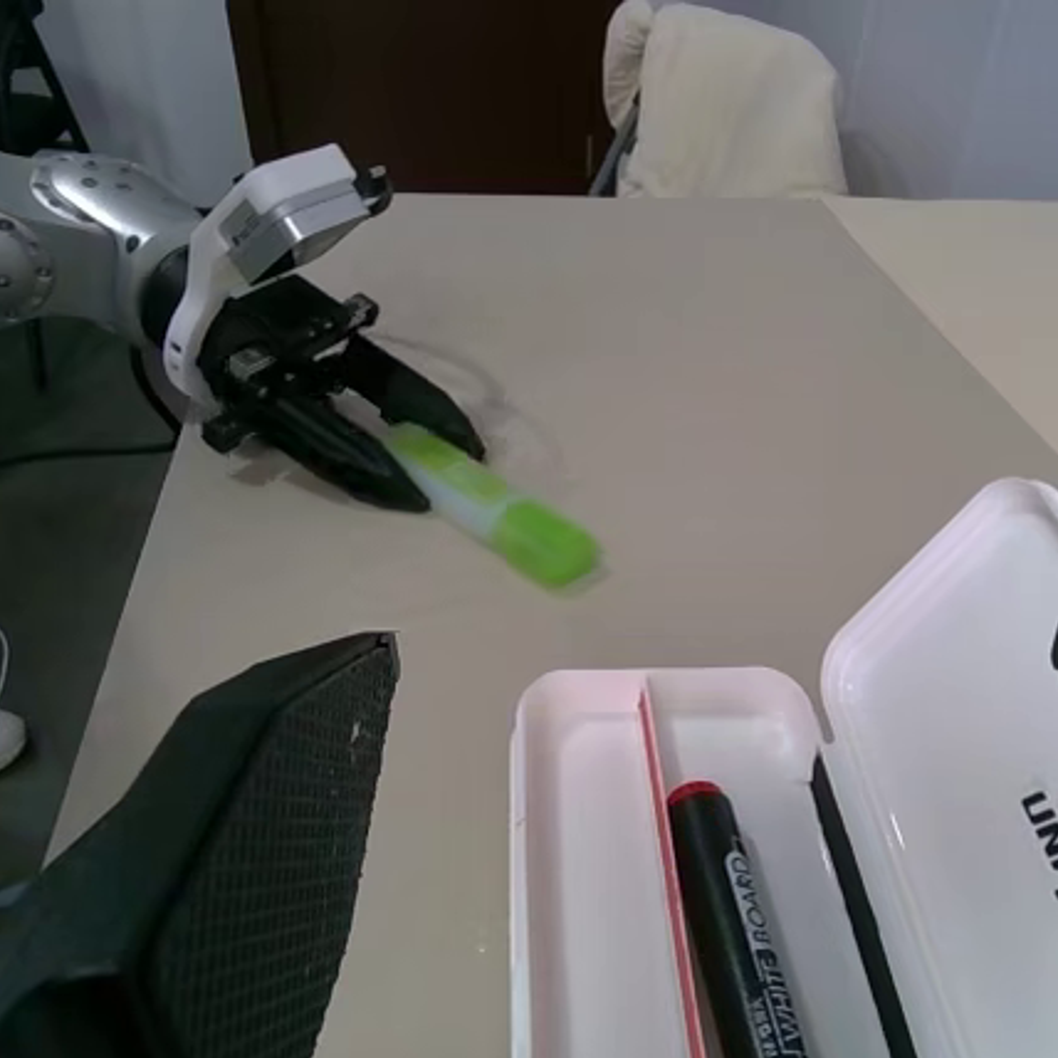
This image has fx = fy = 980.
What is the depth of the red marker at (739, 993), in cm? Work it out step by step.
Actual size ≈ 1.8 cm
Endpoints: (710, 1003), (785, 978)
Apparent size = √((785 - 710)² + (1003 - 978)²) = 79 px
Depth = focal length × actual size / apparent size = 980 × 1.8 / 79 = 22.3 cm
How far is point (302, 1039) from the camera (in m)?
0.075
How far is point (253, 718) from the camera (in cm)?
7.3
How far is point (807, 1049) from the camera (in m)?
0.229
